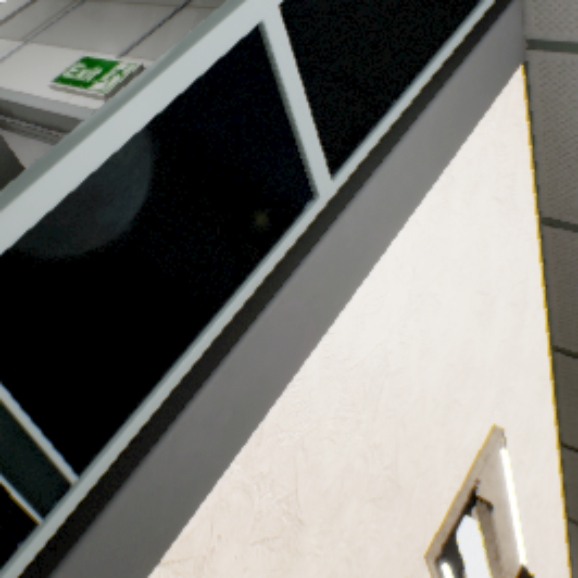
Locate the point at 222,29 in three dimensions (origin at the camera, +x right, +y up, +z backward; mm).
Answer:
(-159, 621, -1570)

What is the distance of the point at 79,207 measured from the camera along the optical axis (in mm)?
1443

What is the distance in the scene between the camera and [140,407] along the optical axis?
1785 mm

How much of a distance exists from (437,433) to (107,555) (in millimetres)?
1900

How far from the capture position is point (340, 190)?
219cm

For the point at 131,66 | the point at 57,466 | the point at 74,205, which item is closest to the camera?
the point at 74,205

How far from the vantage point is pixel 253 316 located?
1939mm

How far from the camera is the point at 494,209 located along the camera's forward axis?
3.13 m

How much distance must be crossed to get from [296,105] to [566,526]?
16.3 feet

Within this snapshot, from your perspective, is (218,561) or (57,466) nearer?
(57,466)

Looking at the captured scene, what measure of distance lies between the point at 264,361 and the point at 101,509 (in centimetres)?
57

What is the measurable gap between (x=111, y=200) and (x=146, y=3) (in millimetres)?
2676

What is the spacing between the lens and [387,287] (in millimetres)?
2539

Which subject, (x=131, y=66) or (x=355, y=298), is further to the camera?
(x=131, y=66)

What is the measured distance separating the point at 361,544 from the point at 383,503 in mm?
175

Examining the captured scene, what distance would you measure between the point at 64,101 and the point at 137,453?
205cm

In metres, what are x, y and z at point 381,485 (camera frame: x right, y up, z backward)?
(0.33, -0.72, -2.97)

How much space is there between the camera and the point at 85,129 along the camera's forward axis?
4.56 feet

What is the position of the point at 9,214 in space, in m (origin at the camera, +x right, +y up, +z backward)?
(-0.54, 0.14, -1.28)

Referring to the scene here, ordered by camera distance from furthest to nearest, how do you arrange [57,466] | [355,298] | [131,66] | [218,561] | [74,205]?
[131,66] → [355,298] → [218,561] → [57,466] → [74,205]

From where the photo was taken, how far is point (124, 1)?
3.83m

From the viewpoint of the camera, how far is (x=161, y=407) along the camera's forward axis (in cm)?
182
